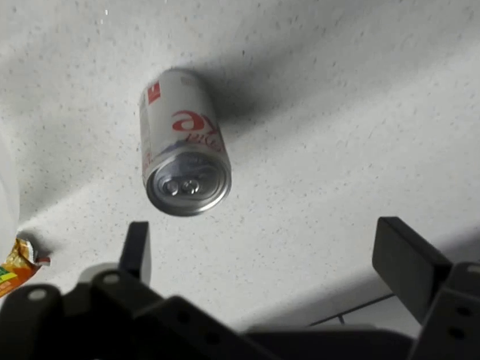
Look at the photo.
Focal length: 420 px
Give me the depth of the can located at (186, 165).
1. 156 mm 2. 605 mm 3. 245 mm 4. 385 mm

3

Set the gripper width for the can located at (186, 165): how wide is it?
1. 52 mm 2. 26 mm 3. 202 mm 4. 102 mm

1

